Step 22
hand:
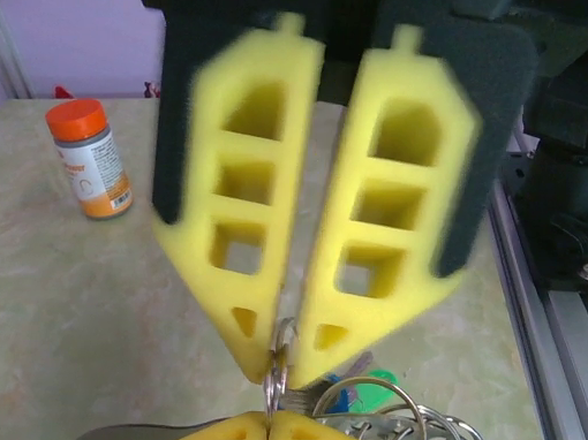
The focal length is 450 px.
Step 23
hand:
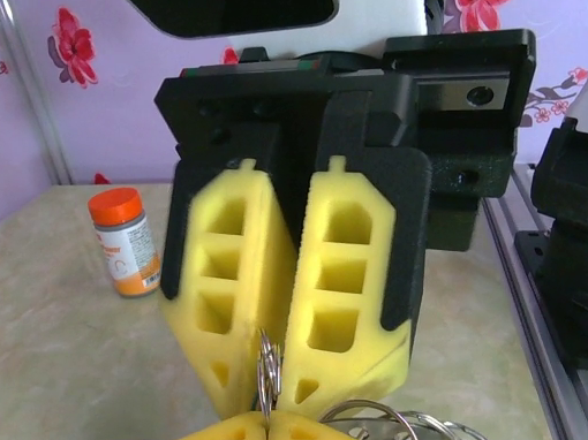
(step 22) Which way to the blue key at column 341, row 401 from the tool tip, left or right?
right
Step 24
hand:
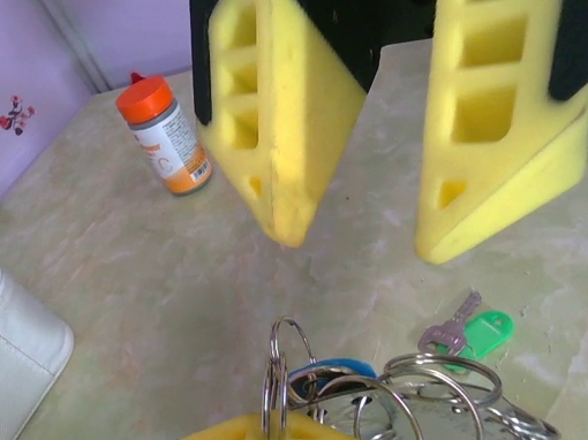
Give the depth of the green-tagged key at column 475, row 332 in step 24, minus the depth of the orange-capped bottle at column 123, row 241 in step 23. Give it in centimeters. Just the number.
-19.0
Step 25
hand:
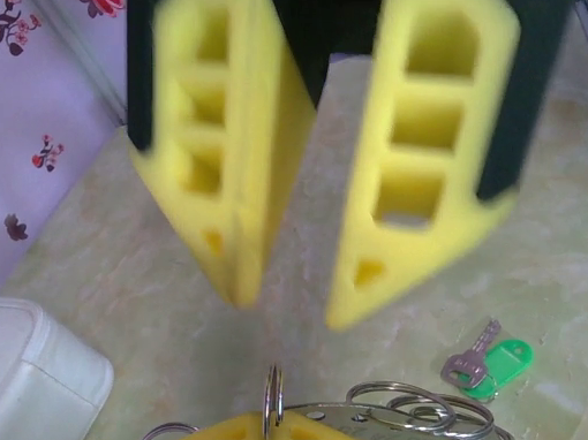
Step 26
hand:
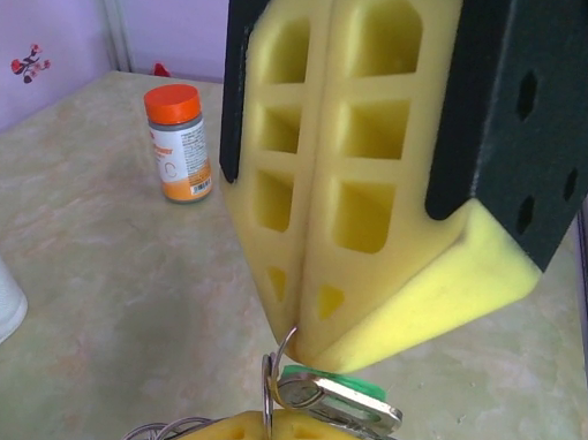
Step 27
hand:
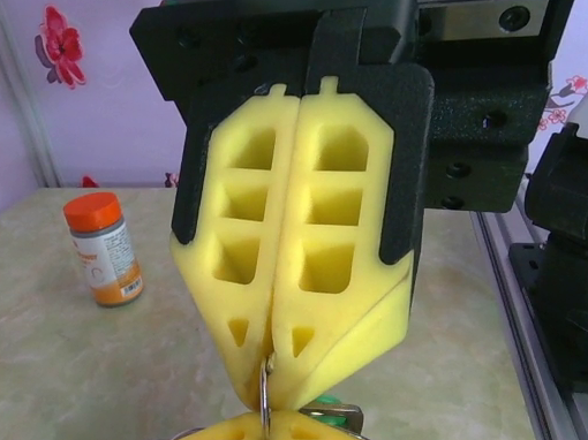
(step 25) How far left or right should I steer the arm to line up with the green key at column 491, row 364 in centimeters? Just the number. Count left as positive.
-13.7
